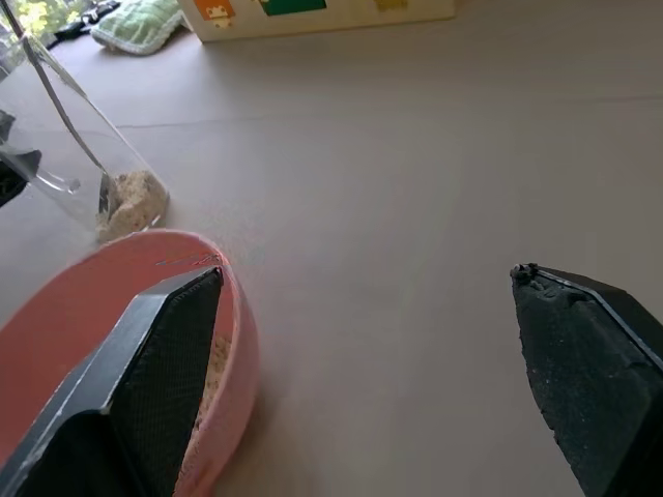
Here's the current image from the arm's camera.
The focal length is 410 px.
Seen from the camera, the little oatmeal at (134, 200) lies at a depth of 29.2 centimetres.
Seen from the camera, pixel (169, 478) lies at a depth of 6.8 centimetres.
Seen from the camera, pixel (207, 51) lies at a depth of 45.3 centimetres.
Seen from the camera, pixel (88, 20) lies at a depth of 67.8 centimetres.
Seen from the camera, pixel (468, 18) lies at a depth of 31.6 centimetres.
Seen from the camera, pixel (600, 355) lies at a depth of 6.6 centimetres.
